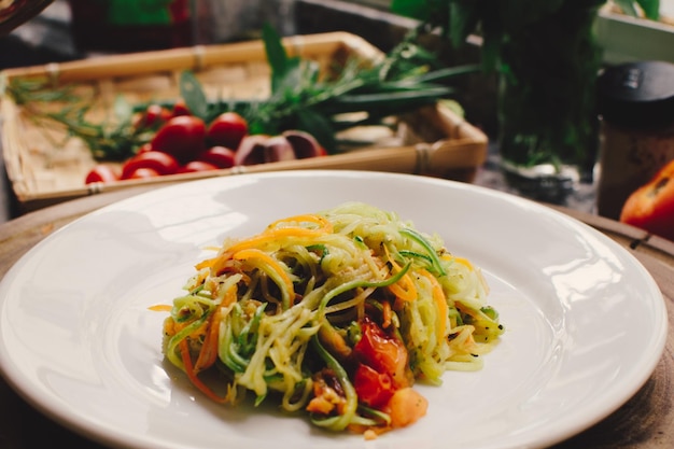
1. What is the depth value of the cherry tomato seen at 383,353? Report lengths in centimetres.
46.3 cm.
